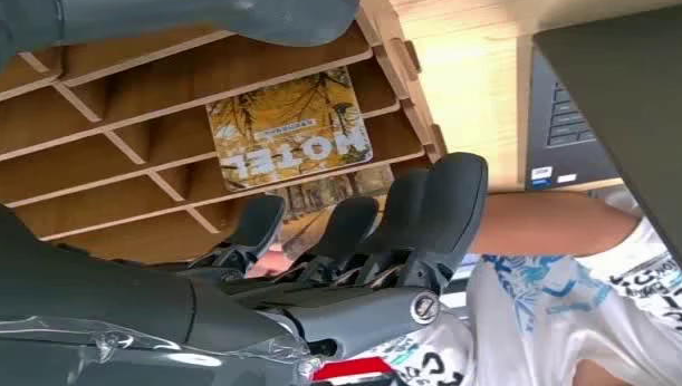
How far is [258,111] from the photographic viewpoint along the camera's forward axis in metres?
0.214

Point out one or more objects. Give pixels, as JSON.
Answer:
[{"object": "yellow card printed MOTEL", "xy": [294, 131]}]

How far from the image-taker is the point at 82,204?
0.893 ft

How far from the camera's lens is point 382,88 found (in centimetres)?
20.9

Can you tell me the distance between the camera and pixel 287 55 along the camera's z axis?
0.656ft

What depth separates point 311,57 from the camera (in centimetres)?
19.5

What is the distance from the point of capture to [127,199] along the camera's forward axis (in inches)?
10.42

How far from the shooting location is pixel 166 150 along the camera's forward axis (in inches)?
9.22
